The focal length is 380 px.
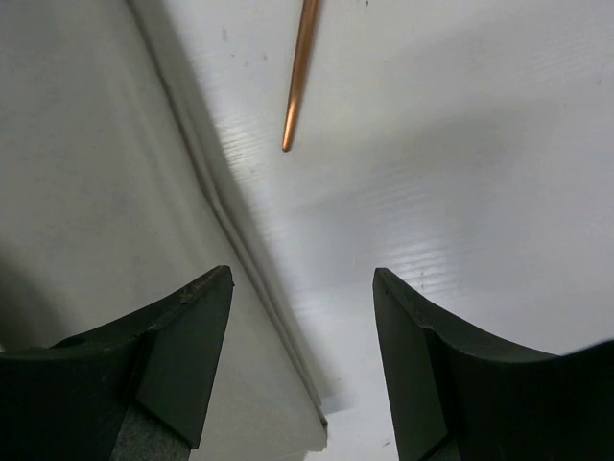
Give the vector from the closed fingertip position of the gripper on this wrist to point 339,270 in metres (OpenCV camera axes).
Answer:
(0.020, 0.006, 0.073)

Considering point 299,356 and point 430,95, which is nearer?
point 430,95

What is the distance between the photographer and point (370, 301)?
0.23m

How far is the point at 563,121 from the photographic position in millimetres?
200

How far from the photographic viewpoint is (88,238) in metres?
0.21

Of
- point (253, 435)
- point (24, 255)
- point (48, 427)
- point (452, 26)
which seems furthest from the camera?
point (253, 435)

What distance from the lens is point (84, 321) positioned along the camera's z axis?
22.7 centimetres

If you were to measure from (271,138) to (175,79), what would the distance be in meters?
0.06

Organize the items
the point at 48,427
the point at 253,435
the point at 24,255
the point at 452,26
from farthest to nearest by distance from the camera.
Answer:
1. the point at 253,435
2. the point at 24,255
3. the point at 452,26
4. the point at 48,427

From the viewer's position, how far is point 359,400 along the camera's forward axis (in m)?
0.25

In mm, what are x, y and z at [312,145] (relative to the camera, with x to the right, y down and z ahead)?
(-2, -44, 203)

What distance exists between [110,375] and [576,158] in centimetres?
23.6

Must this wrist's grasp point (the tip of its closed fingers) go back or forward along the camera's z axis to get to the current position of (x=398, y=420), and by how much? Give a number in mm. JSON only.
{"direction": "back", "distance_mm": 46}

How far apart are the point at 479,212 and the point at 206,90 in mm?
163

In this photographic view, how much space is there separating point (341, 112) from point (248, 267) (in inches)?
3.95

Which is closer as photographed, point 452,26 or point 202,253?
point 452,26

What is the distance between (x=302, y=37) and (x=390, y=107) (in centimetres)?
5.7

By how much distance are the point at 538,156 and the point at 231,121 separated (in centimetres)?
16.8

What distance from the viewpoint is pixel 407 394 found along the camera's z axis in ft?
0.31

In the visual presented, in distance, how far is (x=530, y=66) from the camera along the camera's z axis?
0.19m

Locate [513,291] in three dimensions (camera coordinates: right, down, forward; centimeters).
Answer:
(12.0, 3.9, 22.6)

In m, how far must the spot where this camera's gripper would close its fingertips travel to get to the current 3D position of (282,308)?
0.09

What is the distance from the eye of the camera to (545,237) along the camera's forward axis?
0.22 m

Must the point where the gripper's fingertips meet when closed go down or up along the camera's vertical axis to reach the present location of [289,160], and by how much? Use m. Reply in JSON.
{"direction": "up", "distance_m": 0.055}

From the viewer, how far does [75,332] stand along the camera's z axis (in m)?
0.23

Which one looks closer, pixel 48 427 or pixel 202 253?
pixel 48 427

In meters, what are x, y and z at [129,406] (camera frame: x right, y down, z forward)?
(-0.035, 0.034, 0.070)
